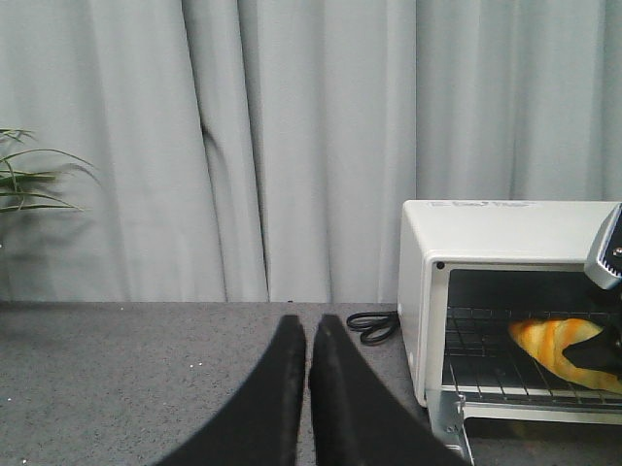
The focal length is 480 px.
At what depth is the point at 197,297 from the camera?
823mm

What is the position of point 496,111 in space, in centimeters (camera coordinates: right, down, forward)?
(27.7, -15.4, 72.5)

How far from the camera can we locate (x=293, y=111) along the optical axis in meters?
0.724

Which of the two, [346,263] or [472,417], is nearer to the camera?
[472,417]

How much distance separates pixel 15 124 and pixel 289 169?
42.8cm

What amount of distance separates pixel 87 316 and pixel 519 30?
2.606 feet

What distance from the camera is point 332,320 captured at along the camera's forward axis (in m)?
0.106

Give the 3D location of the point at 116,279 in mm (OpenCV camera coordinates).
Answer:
(-335, 112, 825)

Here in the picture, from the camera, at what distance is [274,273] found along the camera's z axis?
2.629 feet

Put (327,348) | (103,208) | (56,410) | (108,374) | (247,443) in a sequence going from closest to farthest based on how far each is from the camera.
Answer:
(247,443) < (327,348) < (56,410) < (108,374) < (103,208)

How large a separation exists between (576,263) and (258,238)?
1.554ft

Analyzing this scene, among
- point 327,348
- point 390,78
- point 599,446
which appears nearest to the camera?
point 327,348

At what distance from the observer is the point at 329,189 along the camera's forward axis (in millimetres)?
776

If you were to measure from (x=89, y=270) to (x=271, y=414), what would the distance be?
2.742ft

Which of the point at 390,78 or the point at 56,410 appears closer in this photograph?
the point at 56,410

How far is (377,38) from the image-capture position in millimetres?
696

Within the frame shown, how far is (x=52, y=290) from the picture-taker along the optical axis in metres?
0.830

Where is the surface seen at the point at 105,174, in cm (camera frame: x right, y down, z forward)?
(-33.1, -6.3, 77.3)

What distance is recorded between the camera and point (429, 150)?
0.759m

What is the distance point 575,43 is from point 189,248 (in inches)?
25.68

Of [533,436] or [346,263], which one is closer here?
[533,436]

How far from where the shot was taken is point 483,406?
505 millimetres

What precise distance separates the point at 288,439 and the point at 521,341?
533 millimetres
